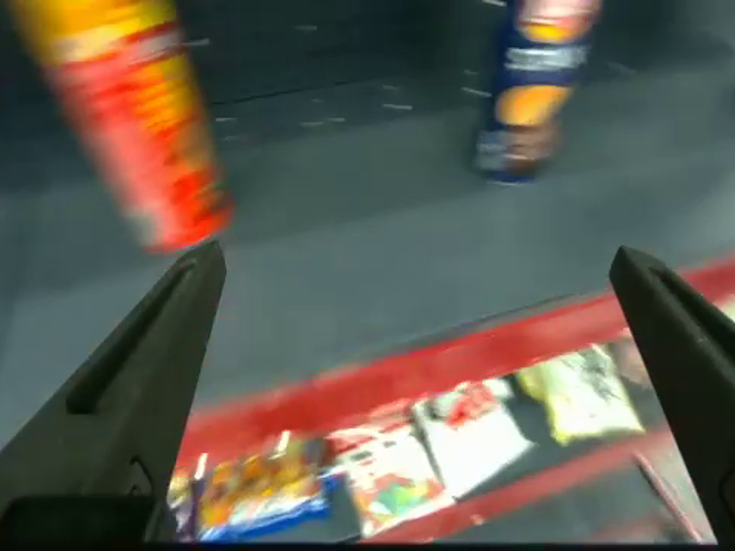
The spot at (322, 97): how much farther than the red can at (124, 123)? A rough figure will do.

about 18 centimeters

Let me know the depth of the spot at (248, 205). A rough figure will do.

about 47 centimeters

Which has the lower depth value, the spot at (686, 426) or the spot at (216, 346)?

the spot at (686, 426)

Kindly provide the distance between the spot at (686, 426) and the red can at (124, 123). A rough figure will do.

about 37 centimeters

